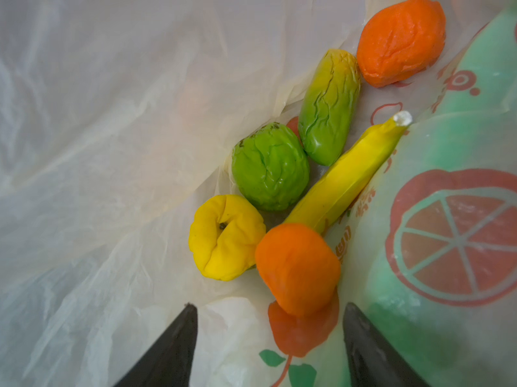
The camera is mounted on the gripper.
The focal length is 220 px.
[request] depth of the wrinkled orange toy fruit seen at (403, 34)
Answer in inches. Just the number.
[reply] 6.9
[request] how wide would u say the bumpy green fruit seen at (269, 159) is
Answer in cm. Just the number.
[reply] 6.3
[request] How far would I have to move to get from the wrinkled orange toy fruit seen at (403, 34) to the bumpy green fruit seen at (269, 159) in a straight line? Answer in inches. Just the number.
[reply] 5.7
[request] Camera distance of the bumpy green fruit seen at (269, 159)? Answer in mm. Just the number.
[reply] 175
